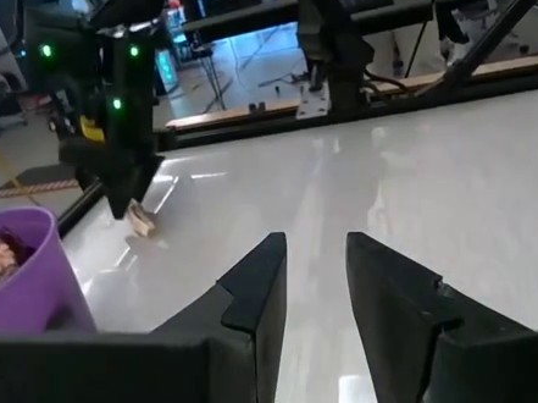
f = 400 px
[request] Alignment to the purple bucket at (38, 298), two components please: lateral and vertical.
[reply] 15.6 centimetres left and 8.6 centimetres down
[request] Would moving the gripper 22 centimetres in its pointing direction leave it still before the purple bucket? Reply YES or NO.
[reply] NO
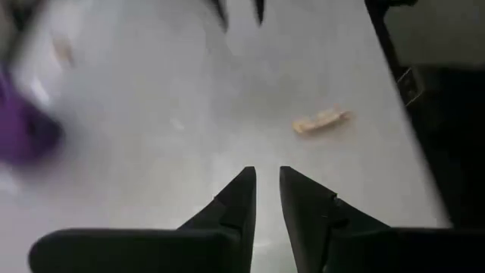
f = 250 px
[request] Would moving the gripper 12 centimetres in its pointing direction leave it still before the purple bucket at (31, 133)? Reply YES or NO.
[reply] YES
